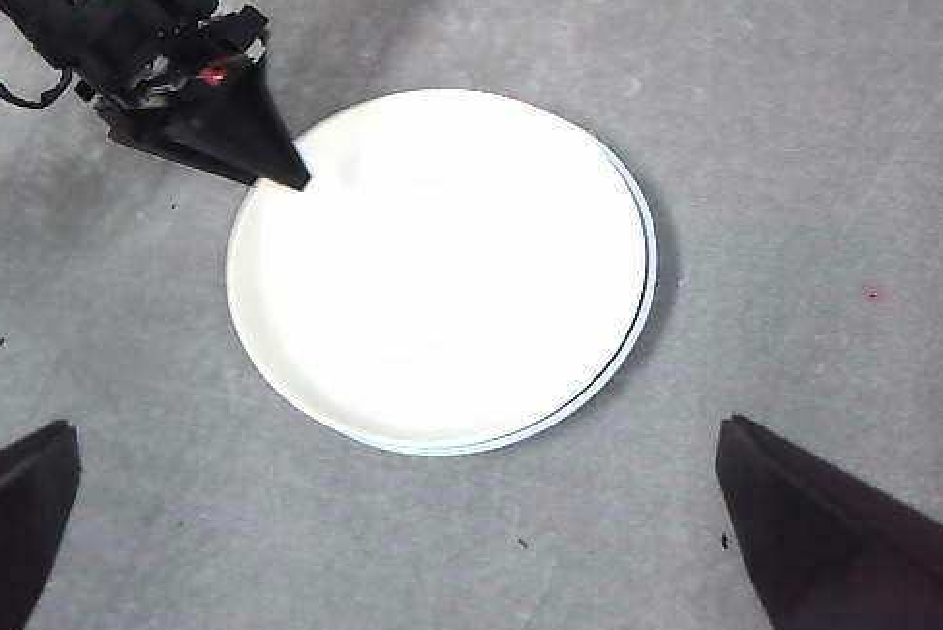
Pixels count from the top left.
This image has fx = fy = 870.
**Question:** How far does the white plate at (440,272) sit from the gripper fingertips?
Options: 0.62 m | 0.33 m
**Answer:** 0.33 m

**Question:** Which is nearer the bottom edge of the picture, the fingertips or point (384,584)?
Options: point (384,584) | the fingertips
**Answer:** point (384,584)

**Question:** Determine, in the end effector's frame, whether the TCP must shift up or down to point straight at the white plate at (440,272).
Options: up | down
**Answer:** down

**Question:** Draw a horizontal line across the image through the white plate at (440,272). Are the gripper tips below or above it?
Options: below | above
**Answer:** below

